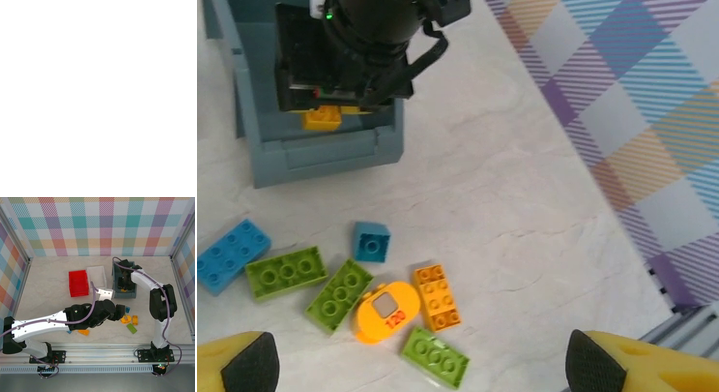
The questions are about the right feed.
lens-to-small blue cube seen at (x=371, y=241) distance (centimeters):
37.2
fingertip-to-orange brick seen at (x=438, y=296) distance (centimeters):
28.9
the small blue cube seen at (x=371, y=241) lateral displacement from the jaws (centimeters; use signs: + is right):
-4.7
